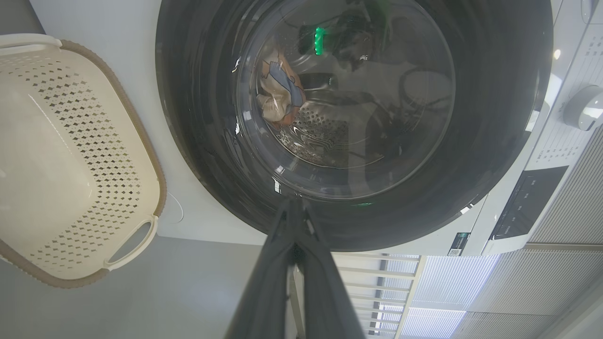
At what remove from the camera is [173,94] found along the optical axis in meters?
0.29

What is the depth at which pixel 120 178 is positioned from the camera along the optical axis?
1.300 ft

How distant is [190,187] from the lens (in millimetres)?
421

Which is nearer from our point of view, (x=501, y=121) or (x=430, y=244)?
(x=501, y=121)

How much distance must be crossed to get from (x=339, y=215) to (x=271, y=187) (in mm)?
120

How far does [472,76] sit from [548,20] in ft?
0.25

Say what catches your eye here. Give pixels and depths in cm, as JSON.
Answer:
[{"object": "door", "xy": [494, 141], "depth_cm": 25.1}]

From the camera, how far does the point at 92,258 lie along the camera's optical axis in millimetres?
311

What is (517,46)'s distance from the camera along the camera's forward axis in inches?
8.48

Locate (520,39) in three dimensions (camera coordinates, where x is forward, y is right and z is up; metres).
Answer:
(0.211, 0.214, 0.122)

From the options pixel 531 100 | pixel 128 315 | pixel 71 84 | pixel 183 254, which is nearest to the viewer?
pixel 531 100

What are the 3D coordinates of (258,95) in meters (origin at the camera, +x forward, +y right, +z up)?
(0.391, -0.074, 0.117)

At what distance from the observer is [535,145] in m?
0.29

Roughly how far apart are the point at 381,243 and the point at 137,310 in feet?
1.73

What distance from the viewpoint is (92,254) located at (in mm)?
316

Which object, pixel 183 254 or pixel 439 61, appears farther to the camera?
pixel 183 254

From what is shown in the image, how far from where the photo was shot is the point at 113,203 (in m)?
0.40

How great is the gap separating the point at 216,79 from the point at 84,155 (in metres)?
0.29
